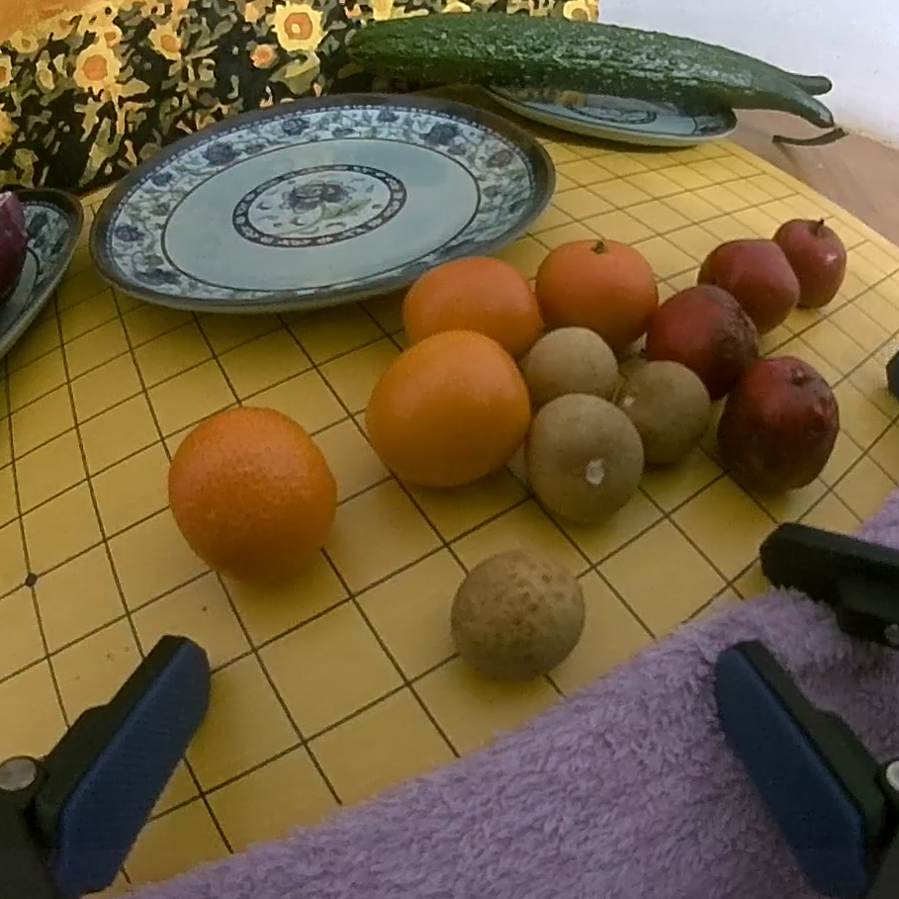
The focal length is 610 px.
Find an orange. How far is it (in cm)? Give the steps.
Pixel: (449, 405)
Edge pixels: (374, 447), (519, 375)
Span in pixels = √((519 − 374)² + (447 − 375)²) = 162 px
Real span ≈ 3.3 cm
Distance from the camera = focal length × real span / span in pixels = 610 × 3.3 / 162 = 12.4 cm
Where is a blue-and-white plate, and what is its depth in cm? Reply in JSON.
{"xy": [53, 218], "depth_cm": 20.4}
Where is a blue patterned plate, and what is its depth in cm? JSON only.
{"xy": [328, 200], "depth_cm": 21.4}
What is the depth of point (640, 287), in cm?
15.1
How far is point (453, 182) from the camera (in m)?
0.222
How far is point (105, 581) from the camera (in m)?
0.123
